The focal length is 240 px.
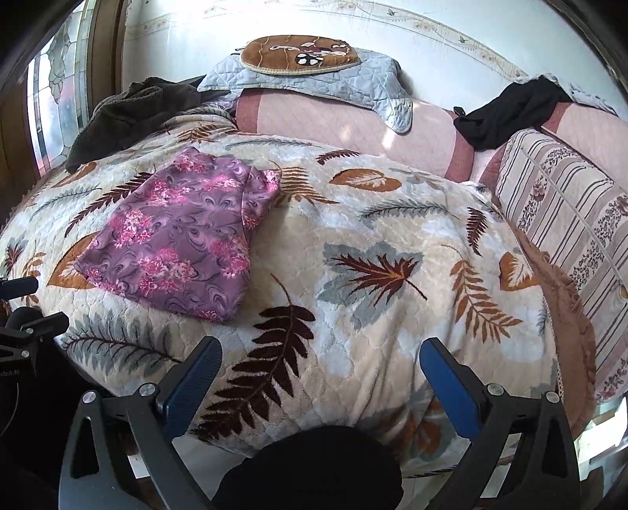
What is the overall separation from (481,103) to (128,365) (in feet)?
4.037

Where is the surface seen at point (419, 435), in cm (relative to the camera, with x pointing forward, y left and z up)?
(18.6, -10.2, -16.9)

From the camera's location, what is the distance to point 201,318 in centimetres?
20.9

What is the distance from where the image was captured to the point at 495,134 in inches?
20.31

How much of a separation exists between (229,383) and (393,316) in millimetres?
180

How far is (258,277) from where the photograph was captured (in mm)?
256

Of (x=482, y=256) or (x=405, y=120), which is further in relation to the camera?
(x=405, y=120)

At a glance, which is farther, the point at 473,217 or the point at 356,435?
the point at 473,217

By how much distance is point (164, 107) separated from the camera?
0.520 meters

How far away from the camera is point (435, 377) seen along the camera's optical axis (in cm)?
9.0

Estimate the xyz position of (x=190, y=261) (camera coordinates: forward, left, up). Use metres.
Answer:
(0.218, 0.128, 0.007)

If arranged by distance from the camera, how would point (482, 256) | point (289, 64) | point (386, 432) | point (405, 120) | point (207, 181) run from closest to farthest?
point (386, 432)
point (207, 181)
point (482, 256)
point (289, 64)
point (405, 120)

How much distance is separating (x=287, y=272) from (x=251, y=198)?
11.7cm

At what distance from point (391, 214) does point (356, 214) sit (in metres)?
0.070

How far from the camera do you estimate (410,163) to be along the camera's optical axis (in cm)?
64.3

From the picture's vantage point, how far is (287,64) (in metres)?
0.453

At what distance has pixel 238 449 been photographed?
0.180 m

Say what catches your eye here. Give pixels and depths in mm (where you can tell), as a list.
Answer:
- dark cloth (506, 110)
- backrest (353, 130): 611 mm
